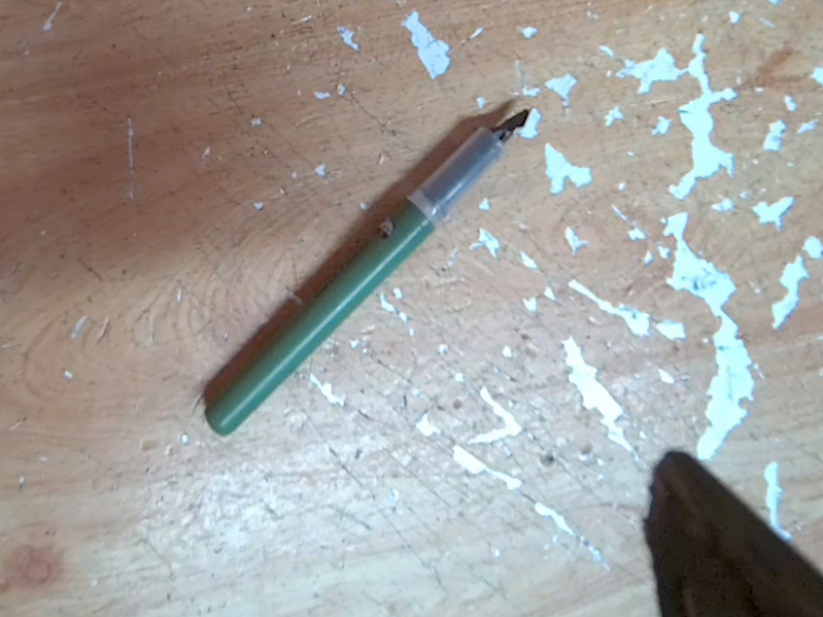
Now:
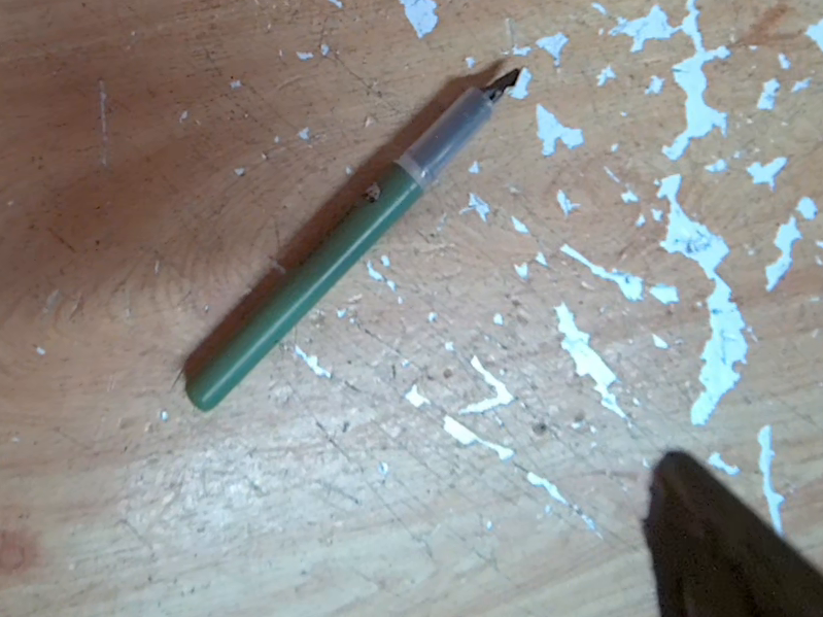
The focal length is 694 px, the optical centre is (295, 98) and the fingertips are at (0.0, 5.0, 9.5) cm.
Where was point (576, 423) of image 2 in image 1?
[583, 456]
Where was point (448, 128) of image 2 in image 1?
[459, 166]
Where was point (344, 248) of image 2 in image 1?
[358, 281]
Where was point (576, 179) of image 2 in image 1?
[584, 217]
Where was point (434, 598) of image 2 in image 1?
out of view
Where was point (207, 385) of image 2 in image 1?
[226, 411]
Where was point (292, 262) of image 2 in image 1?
[307, 293]
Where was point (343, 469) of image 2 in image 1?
[355, 495]
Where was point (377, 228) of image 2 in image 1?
[390, 262]
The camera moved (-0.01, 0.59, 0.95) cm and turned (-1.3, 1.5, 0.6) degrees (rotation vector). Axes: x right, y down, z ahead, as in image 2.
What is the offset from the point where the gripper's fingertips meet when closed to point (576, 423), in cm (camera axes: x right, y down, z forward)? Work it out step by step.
Match in image 1: (583, 456)
Lens distortion: small, but non-square pixels can throw off triangulation
Estimated depth: about 20.4 cm
Right of the camera: about 8.3 cm
Down from the camera: about 9.0 cm
From the fingertips = (right, down, depth) - fingertips = (8.3, 9.0, 20.4) - (0.0, 5.0, 9.5) = (8.3, 4.0, 10.9) cm
Between the fingers? no
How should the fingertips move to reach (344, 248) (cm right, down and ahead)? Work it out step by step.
Match in image 1: (358, 281)
Lens distortion: small, but non-square pixels can throw off triangulation
Estimated depth: about 18.7 cm
Right of the camera: about 1.3 cm
Down from the camera: about 3.8 cm
From the fingertips = (right, down, depth) - fingertips = (1.3, 3.8, 18.7) - (0.0, 5.0, 9.5) = (1.3, -1.2, 9.2) cm
Between the fingers? no
